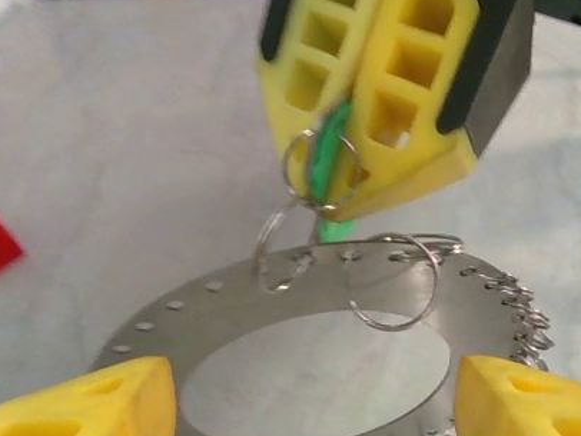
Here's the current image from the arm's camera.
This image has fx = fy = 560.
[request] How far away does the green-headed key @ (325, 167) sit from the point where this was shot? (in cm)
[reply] 12.5 cm
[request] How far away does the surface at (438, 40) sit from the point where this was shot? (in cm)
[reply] 10.8 cm
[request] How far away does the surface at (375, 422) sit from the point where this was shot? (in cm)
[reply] 27.5 cm
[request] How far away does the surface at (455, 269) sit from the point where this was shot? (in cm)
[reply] 13.1 cm
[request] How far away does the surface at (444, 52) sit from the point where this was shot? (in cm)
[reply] 10.7 cm
